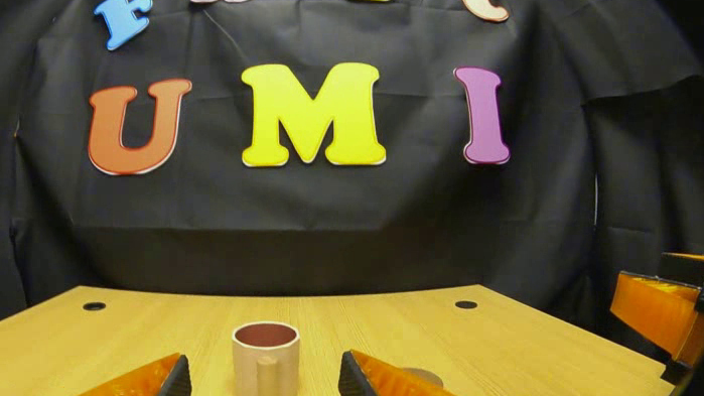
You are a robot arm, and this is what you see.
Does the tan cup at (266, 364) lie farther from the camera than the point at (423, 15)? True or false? False
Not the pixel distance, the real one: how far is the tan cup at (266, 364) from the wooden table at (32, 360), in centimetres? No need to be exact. 37cm
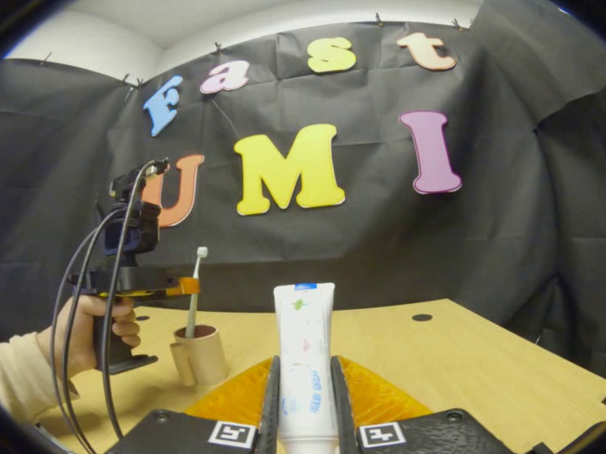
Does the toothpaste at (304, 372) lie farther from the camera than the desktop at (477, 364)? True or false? False
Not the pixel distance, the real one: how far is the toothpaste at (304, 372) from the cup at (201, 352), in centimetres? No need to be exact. 29cm
